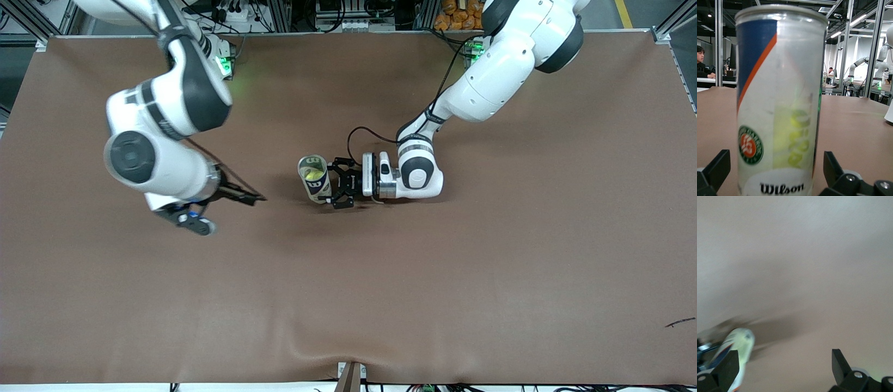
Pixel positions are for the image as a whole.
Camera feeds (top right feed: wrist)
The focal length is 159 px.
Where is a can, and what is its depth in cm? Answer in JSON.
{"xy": [779, 102], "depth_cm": 10.7}
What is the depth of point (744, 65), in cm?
10.8
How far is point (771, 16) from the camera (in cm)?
9.5
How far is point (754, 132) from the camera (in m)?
0.115
